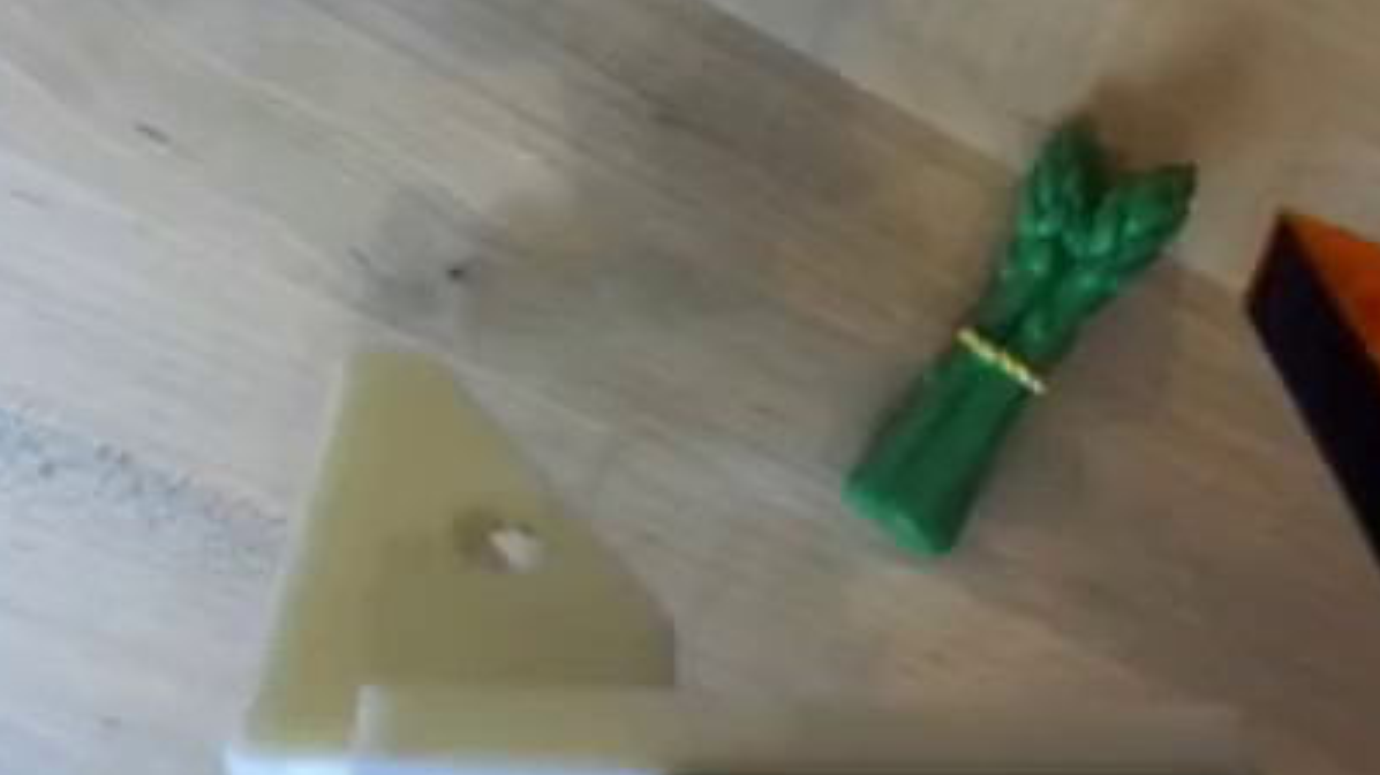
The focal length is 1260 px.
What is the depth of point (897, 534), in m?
0.281
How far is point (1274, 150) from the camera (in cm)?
30.4
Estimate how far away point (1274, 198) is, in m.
0.305
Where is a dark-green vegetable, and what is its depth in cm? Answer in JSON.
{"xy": [1022, 337], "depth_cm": 28.2}
